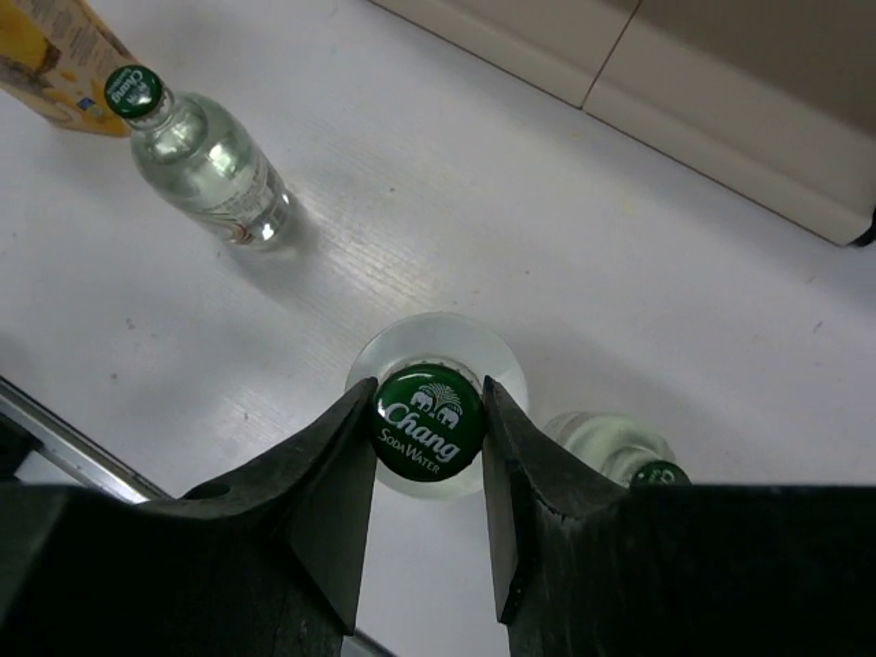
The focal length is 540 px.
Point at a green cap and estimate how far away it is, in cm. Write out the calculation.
Position in the image: (430, 423)
Edges: (374, 422), (485, 422)
Apparent size = 485 − 374 = 111 px
True size ≈ 2.4 cm
Depth = focal length × true size / apparent size = 540 × 2.4 / 111 = 11.7 cm
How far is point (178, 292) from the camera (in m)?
0.408
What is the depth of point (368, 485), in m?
0.078
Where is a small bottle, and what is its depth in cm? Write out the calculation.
Position in the image: (193, 151)
Edges: (159, 193), (233, 119)
Apparent size = √((233 − 159)² + (193 − 119)²) = 105 px
True size ≈ 6.0 cm
Depth = focal length × true size / apparent size = 540 × 6.0 / 105 = 30.9 cm
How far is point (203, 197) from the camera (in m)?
0.311
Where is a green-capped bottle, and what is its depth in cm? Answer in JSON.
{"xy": [430, 362], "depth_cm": 12.5}
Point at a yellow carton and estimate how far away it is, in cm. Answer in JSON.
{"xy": [59, 51], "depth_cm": 34.6}
